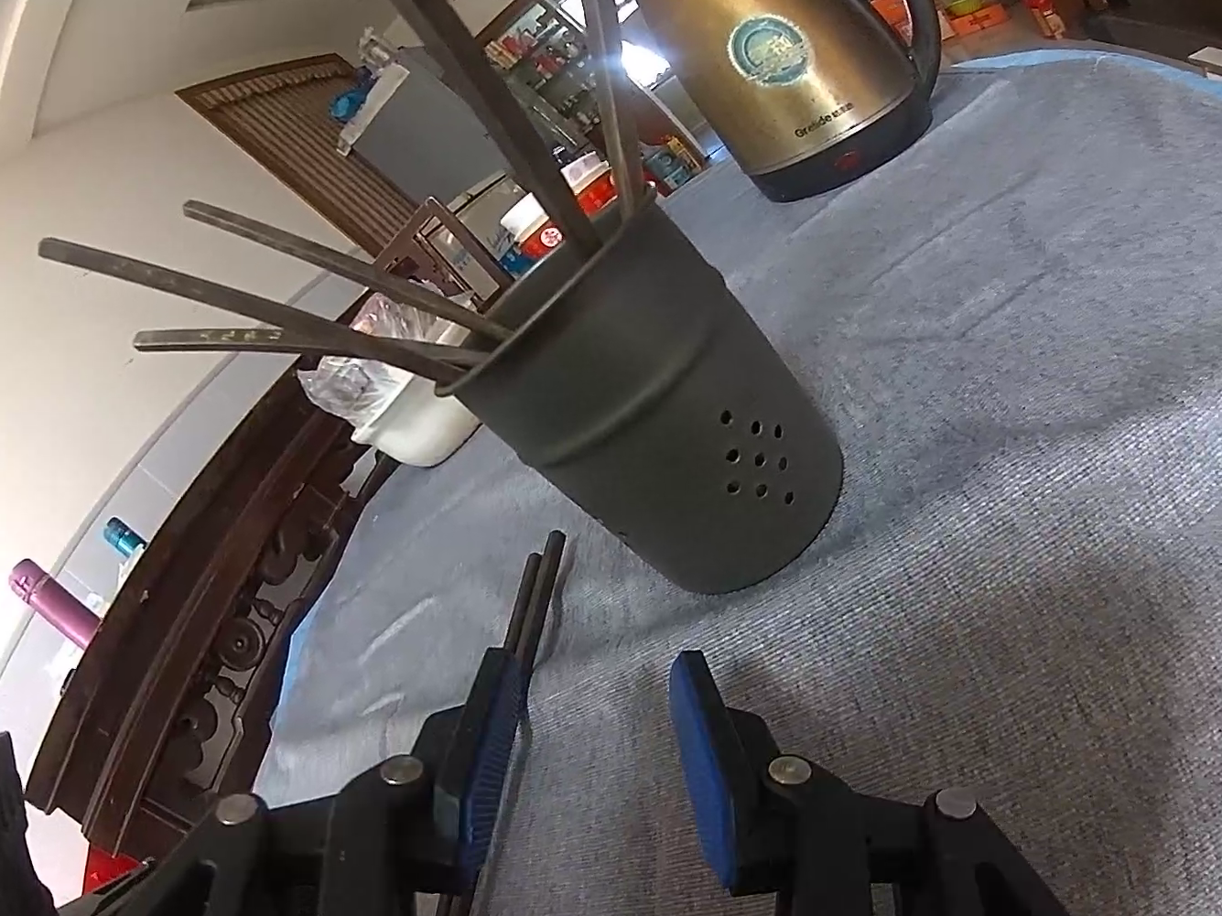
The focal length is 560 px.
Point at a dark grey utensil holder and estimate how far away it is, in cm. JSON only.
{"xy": [635, 383], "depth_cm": 12.1}
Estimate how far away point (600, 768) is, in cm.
15.7
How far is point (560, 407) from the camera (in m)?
0.125
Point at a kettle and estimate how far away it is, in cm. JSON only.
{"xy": [798, 74], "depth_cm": 24.0}
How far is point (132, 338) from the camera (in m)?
1.319
